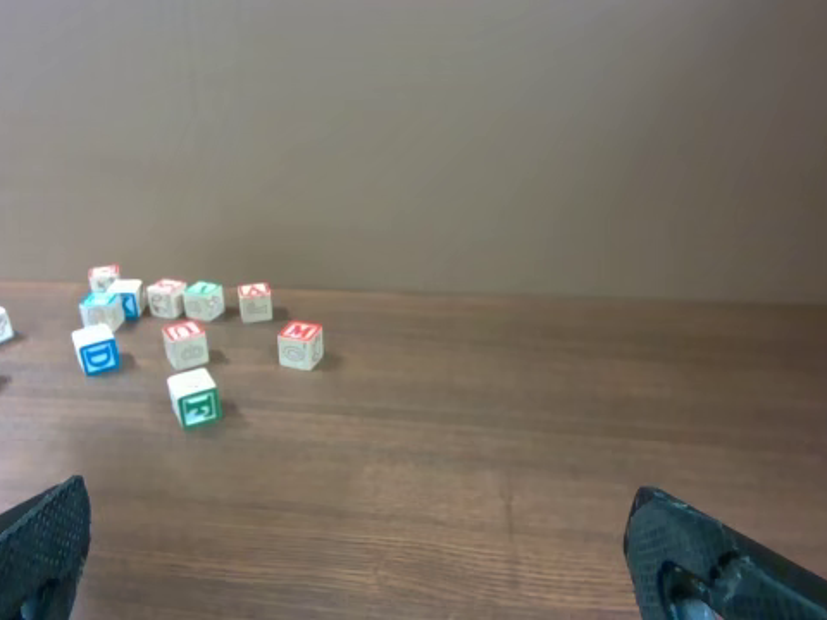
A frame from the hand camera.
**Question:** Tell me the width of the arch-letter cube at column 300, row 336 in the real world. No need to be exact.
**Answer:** About 4 cm.

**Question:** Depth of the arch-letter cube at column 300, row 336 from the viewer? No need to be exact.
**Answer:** About 48 cm.

